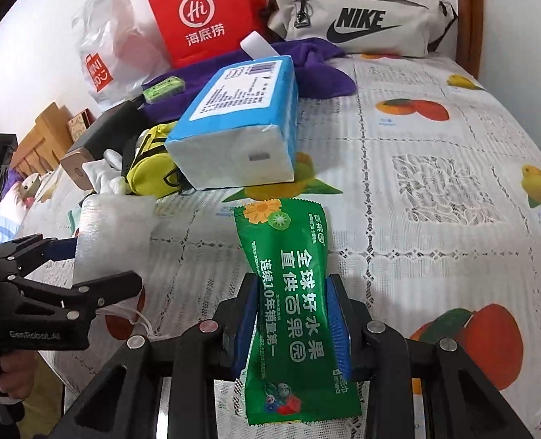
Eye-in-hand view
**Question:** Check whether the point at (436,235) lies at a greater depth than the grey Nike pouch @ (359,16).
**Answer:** no

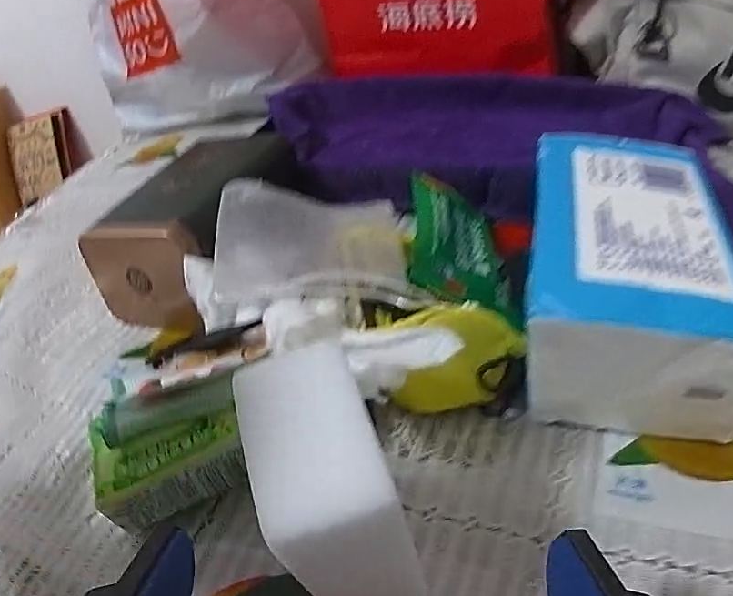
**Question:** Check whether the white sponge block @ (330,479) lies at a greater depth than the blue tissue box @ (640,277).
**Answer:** no

